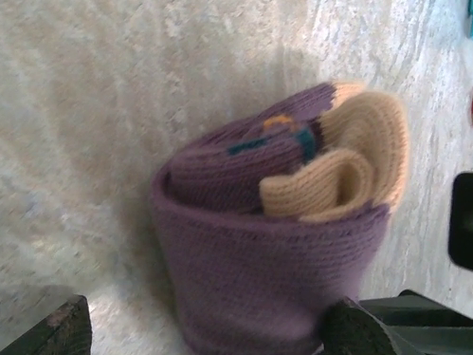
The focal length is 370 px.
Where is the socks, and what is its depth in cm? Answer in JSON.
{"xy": [269, 271], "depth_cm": 8.2}
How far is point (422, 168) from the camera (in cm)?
25.8
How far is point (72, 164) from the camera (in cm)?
9.3
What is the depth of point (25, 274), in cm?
8.8
